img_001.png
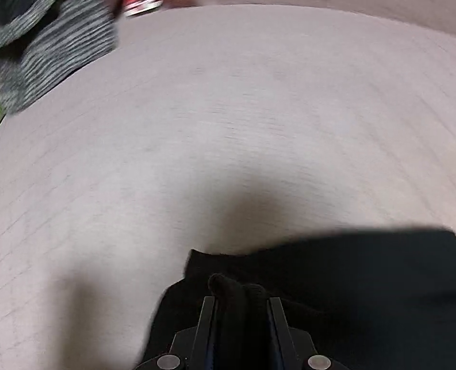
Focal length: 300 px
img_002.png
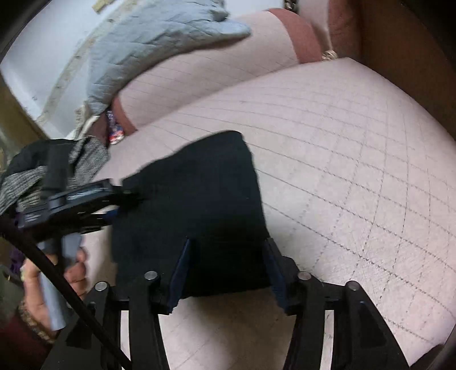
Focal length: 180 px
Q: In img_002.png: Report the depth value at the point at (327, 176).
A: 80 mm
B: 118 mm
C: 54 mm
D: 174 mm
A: D
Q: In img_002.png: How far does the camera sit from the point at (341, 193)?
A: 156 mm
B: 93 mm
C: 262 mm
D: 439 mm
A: A
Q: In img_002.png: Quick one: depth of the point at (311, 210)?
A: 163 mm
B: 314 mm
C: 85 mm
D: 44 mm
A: A
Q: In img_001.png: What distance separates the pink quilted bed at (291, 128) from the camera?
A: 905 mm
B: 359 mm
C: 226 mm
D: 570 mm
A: C
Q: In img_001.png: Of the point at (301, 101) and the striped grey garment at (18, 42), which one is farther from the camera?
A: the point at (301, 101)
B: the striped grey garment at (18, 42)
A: B
